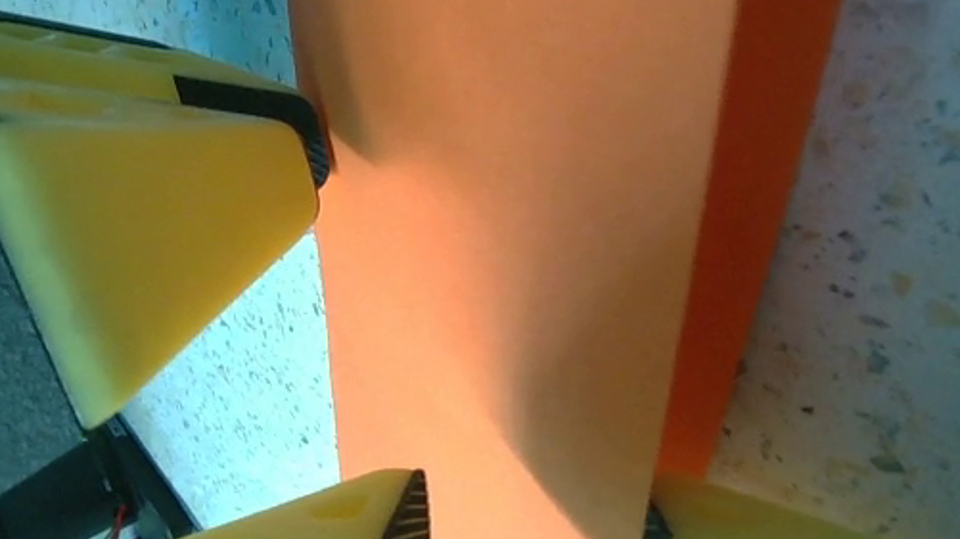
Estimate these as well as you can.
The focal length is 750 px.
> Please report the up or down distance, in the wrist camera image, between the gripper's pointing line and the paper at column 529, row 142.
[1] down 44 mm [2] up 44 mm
2
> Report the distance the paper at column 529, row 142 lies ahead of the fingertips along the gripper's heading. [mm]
10 mm
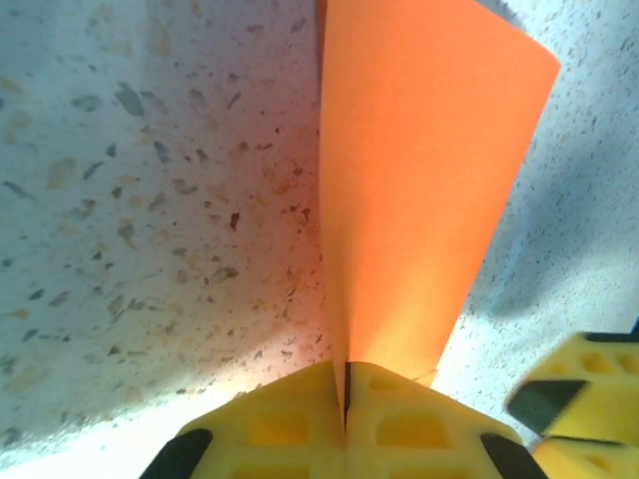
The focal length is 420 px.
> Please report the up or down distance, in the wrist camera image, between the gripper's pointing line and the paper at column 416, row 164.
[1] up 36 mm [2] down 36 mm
1
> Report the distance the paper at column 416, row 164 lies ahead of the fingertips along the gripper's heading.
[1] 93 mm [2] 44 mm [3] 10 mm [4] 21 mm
2
